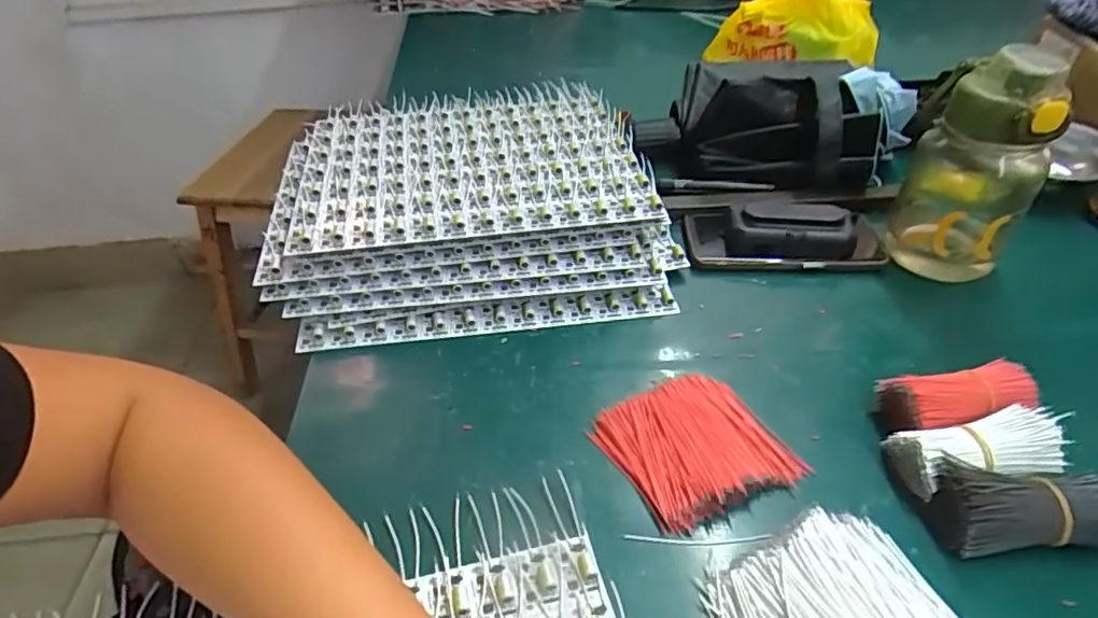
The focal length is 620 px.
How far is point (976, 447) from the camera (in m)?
0.344
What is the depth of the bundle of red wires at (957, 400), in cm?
39.3
